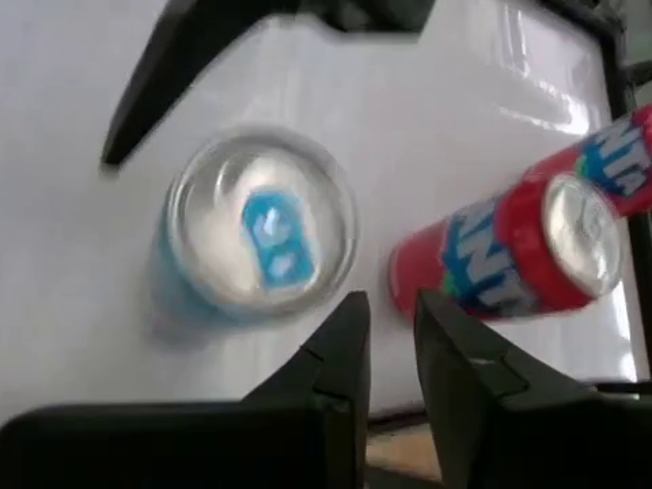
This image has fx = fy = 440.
The point at <463, 213> is at a depth of 22.7 cm.
From the camera's viewpoint, the farther of the point at <175, 222> and the point at <42, 313> is the point at <42, 313>.
Between the point at <548, 56> and the point at <95, 318>, the object deeper in the scene is the point at <548, 56>.
Depth comparison of the point at <87, 65> and the point at <463, 385>: the farther is the point at <87, 65>.
The estimated distance from the point at <548, 56> to the point at <463, 385> is 47.4 cm.
